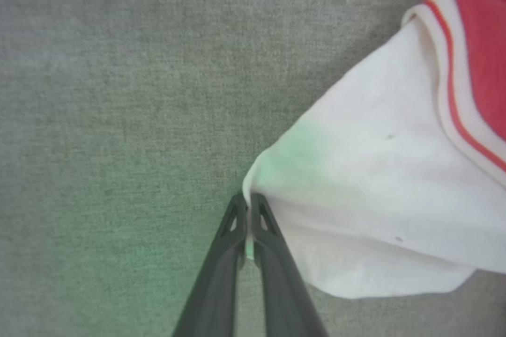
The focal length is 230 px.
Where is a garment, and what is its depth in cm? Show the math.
Pixel: (404, 179)
Edges: (398, 32), (398, 295)
Span in the image = 295 − 32 = 263 px
Physical span ≈ 12.1 cm
Depth = focal length × physical span ÷ span in the image = 230 × 12.1 ÷ 263 = 10.6 cm
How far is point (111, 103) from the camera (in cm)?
8.4
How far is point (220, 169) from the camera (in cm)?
9.3
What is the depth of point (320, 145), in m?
0.09
